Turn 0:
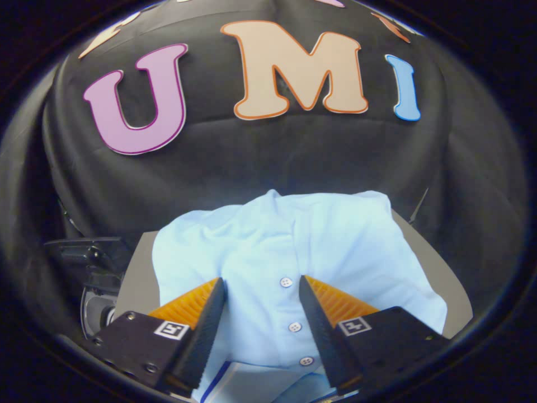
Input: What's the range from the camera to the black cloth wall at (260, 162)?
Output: Close to 40 cm.
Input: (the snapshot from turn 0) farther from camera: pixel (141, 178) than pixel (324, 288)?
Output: yes
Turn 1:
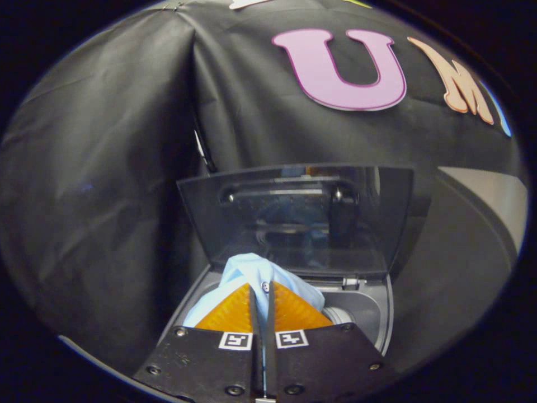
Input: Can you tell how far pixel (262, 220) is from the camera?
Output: The depth is 26 cm.
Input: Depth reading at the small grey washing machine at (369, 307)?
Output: Somewhere near 21 cm.
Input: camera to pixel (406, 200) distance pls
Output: It's about 19 cm away.
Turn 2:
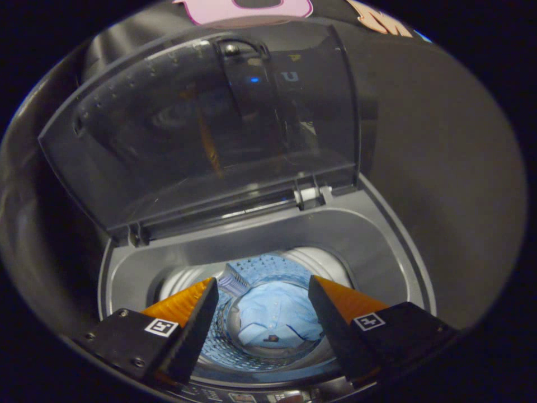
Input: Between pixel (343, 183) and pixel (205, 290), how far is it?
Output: That's roughly 18 cm.
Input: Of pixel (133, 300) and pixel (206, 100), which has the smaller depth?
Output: It looks like pixel (206, 100) is nearer.
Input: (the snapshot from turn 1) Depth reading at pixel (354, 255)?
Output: Somewhere near 25 cm.
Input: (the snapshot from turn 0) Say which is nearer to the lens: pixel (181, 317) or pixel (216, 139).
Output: Pixel (181, 317) is closer.
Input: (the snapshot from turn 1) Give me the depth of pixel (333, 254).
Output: The depth is 26 cm.
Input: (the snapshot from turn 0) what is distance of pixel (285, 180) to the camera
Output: Close to 44 cm.
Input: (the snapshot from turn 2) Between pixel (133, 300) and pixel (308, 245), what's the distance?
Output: About 25 cm apart.
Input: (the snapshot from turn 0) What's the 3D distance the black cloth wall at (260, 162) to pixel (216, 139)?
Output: Close to 11 cm.
